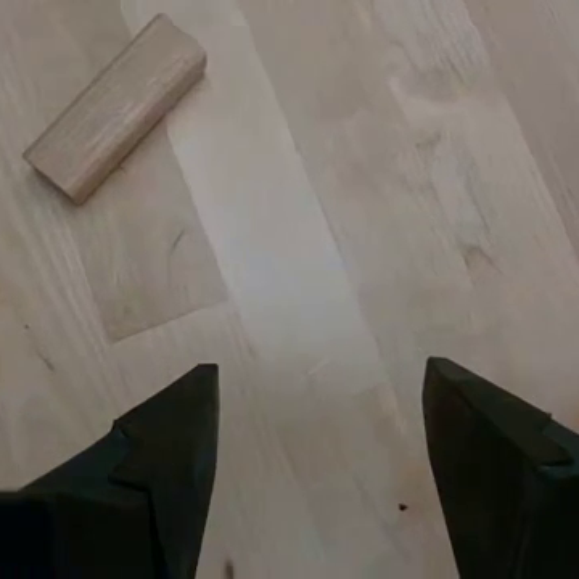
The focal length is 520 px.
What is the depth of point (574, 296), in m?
0.21
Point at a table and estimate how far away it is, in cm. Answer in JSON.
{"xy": [460, 192], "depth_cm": 21.2}
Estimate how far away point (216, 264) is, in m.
0.20
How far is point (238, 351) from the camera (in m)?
0.20
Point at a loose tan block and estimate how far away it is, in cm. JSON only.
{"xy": [118, 105], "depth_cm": 19.1}
